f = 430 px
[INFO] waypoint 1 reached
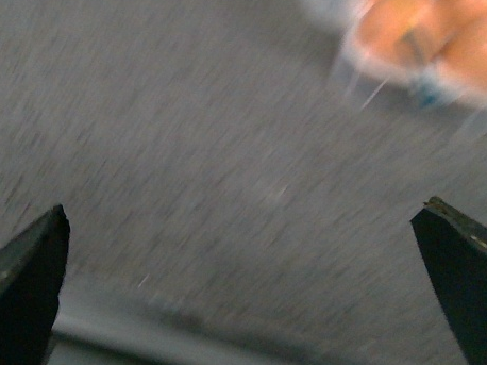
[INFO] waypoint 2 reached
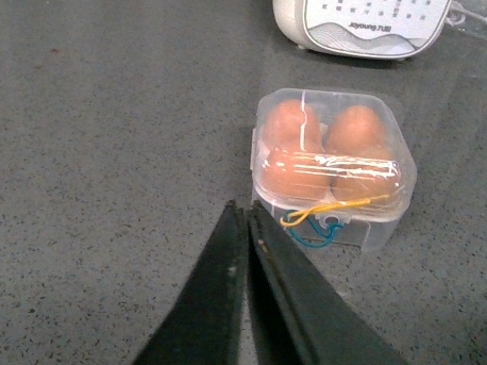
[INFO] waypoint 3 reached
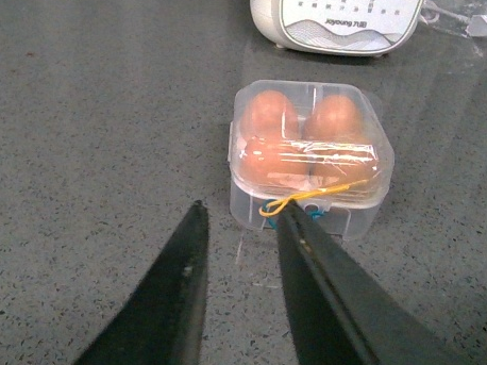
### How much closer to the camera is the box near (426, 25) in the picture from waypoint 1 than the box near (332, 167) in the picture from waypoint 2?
5.3 centimeters

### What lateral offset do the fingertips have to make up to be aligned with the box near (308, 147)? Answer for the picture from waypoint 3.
right by 5.7 centimeters

